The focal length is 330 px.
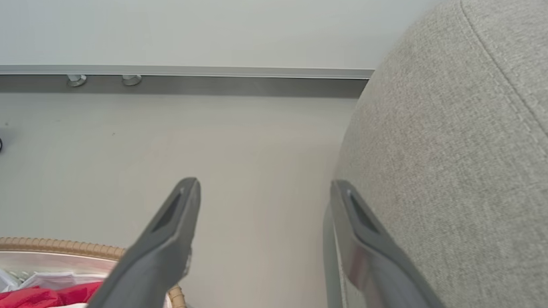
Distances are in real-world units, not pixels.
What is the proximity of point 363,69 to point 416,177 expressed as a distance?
17.31 inches

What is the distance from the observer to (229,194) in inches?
19.65

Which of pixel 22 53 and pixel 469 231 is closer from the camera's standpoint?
pixel 469 231

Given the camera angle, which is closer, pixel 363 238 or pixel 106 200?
pixel 363 238

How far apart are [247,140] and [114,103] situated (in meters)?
0.284

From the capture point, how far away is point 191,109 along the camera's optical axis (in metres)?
0.617

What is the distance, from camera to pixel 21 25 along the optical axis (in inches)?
19.96

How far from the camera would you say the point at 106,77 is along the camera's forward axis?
67.6 centimetres

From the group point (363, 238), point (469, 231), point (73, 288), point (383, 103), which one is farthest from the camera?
point (73, 288)

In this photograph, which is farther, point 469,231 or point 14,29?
point 14,29

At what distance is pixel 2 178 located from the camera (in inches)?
19.80

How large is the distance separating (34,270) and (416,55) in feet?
1.268

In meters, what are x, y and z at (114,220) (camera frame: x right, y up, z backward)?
(-0.235, -0.098, -0.465)

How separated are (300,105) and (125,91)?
35.5 cm

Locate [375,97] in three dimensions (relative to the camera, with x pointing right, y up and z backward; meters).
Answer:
(0.080, 0.045, -0.265)

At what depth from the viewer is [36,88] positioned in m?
0.646

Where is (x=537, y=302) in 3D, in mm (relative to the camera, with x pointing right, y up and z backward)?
(94, -53, -118)

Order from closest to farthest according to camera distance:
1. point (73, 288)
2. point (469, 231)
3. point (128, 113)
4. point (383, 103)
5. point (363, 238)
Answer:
point (363, 238) < point (469, 231) < point (383, 103) < point (73, 288) < point (128, 113)

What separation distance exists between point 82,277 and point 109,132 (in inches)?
13.19

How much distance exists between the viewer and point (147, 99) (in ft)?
2.073

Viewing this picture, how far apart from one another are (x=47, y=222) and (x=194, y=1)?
0.398 metres

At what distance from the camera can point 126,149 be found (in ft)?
1.808

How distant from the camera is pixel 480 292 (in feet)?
0.447
